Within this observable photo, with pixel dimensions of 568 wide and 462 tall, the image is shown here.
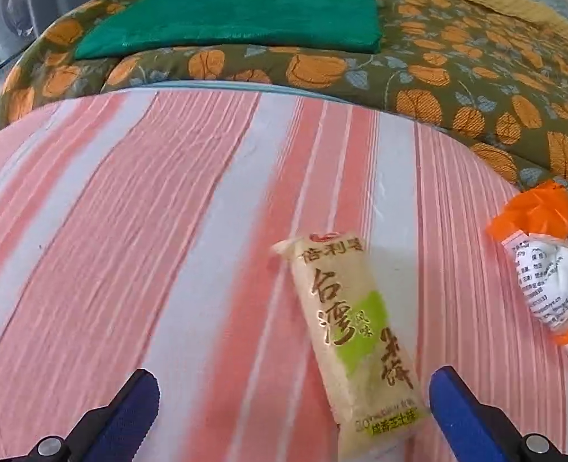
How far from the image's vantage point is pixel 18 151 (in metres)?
0.219

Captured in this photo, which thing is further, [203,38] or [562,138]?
[203,38]

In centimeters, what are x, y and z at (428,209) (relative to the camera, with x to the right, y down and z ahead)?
(7.8, -1.3, 17.8)

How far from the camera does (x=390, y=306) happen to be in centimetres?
14.1

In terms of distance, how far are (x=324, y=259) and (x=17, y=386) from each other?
0.152m

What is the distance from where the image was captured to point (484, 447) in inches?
2.44

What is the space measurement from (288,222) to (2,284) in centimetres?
16.3

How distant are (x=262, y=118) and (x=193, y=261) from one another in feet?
0.375

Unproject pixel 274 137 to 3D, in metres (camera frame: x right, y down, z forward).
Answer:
(-0.006, -0.059, 0.211)

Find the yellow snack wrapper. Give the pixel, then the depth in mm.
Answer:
[355, 349], 110 mm

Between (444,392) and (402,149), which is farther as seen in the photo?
(402,149)

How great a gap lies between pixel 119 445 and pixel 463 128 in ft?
0.965

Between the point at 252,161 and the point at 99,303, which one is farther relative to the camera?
the point at 252,161

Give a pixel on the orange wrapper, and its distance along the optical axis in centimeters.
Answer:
[561,281], 12.0 centimeters

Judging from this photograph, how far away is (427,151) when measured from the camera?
0.209 meters

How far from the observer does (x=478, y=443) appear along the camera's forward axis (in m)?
0.065

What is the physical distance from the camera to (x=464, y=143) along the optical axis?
243 mm

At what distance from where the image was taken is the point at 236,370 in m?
0.123

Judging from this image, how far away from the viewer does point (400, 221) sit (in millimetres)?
172
